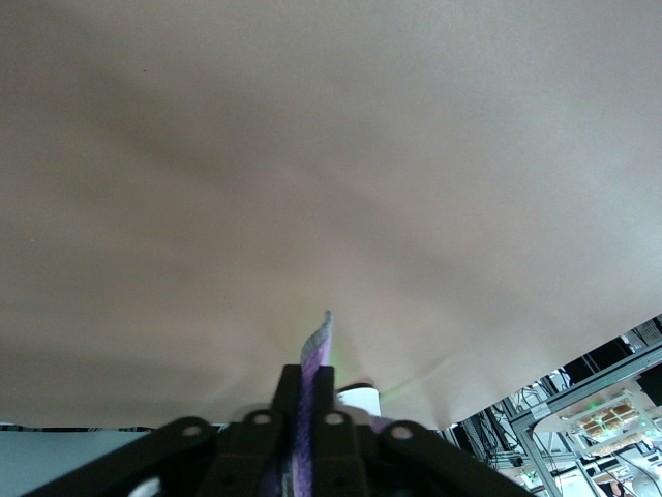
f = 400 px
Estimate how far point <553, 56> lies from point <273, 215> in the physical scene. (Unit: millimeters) Approximately 333 mm.
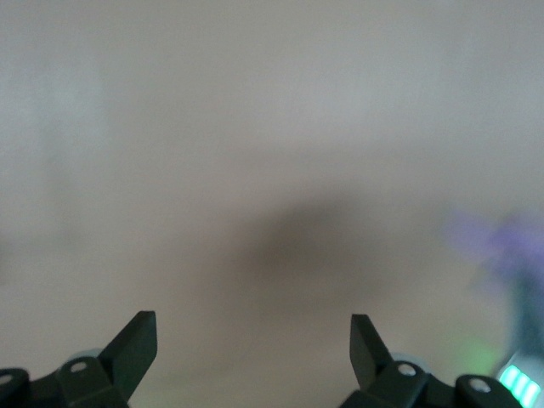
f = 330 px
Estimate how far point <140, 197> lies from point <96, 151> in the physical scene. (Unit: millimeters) Approximately 91 mm.
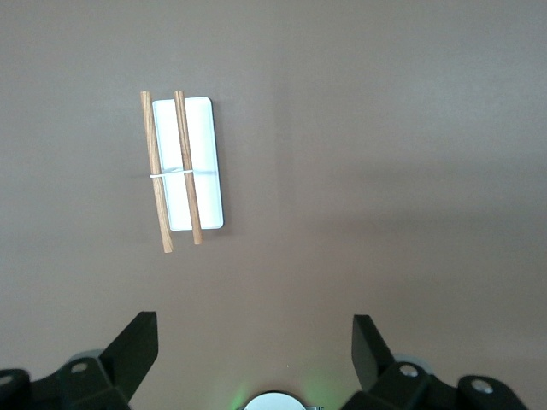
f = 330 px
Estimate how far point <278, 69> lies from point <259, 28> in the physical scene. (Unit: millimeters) Approximately 74 mm.
